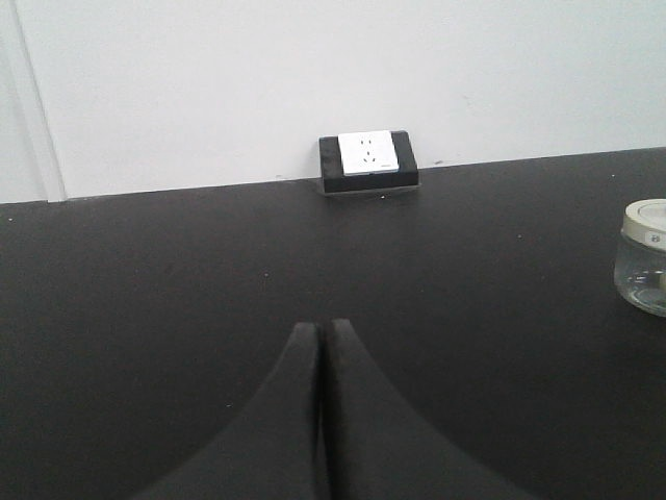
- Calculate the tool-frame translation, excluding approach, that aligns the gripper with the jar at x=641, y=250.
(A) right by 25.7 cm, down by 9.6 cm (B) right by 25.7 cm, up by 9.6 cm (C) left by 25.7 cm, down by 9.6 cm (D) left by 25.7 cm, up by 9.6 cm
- A
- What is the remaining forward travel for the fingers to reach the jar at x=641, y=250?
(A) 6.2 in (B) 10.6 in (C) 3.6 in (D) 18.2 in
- B
